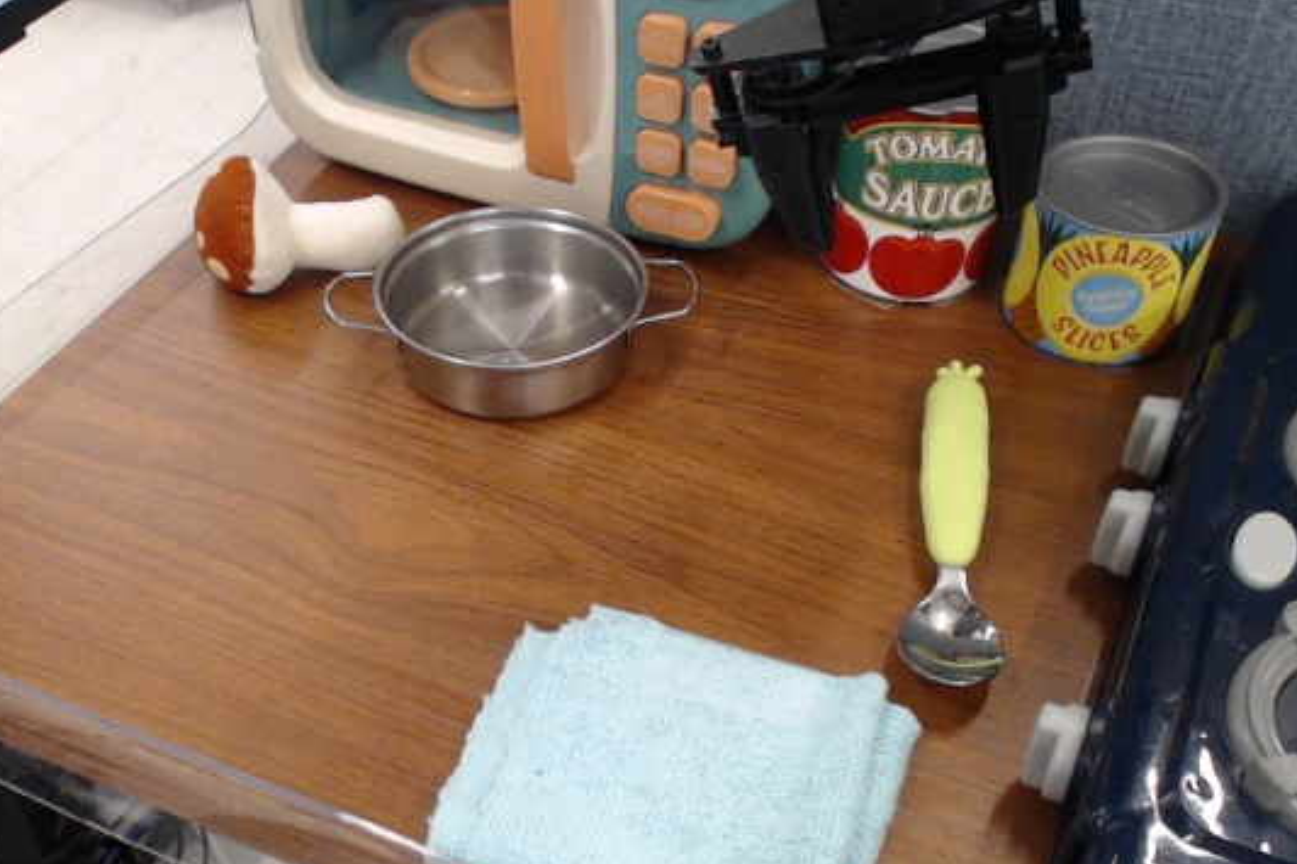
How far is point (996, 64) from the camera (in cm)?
39.3
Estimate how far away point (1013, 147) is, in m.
0.404
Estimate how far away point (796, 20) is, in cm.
40.3
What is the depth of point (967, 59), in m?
0.398
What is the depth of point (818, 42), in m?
0.394
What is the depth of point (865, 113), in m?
0.411
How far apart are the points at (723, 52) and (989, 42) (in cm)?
7.1
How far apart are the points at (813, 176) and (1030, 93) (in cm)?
6.5
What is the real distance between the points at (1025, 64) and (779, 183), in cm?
7.3
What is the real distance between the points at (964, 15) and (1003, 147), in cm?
4.0
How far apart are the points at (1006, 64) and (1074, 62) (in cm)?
2.1
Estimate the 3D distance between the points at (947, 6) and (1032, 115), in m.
0.037
